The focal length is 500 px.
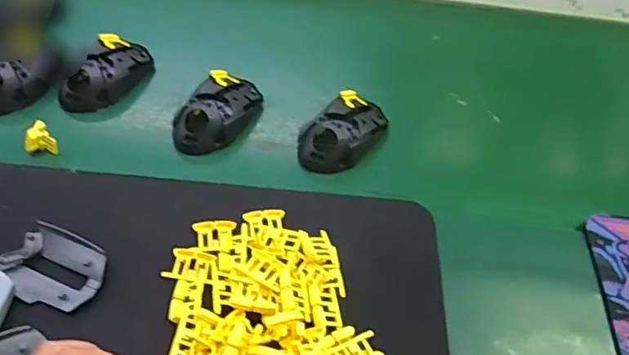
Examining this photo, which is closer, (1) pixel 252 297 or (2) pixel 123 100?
(1) pixel 252 297

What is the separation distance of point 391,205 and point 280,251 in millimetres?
122

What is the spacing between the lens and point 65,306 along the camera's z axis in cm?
39.4

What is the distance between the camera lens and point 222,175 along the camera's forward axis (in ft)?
1.685

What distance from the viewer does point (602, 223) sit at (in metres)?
0.500

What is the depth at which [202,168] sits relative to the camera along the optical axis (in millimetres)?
516

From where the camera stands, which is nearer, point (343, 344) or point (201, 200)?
point (343, 344)

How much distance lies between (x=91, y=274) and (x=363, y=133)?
11.43 inches

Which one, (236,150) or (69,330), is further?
(236,150)

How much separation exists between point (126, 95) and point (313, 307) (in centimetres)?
33.9

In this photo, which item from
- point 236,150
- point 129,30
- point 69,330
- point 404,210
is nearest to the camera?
point 69,330

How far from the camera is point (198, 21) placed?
2.530 feet

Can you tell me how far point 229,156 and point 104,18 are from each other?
0.338m

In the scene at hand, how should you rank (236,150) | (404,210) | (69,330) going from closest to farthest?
1. (69,330)
2. (404,210)
3. (236,150)

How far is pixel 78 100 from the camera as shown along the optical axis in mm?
538

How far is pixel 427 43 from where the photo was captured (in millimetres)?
778

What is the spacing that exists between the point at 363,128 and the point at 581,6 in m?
0.487

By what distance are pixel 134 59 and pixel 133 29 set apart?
0.184 meters

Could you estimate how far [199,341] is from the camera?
0.378 meters

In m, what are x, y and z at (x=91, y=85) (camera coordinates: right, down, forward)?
(-0.240, -0.099, 0.538)

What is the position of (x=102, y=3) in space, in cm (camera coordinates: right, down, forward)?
(-29.5, -24.1, 69.5)

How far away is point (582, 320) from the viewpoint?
44.7cm

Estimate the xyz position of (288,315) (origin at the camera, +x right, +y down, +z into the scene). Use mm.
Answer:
(-20, 106, 385)
